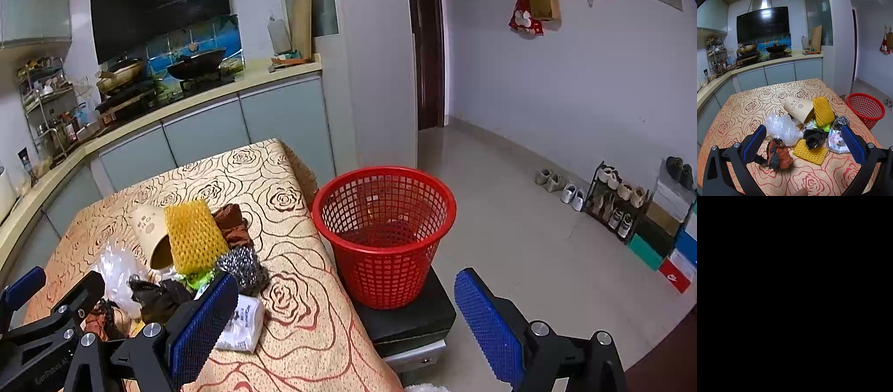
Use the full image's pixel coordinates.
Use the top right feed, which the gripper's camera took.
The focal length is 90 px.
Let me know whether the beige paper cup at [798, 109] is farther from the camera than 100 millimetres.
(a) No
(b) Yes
(b) Yes
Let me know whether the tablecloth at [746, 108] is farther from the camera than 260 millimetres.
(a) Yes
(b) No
(a) Yes
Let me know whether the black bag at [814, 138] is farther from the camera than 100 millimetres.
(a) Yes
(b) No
(a) Yes
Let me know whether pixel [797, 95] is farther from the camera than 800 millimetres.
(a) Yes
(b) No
(b) No
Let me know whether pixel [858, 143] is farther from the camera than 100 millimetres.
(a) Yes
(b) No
(b) No
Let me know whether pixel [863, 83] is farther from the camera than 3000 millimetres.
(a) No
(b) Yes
(a) No
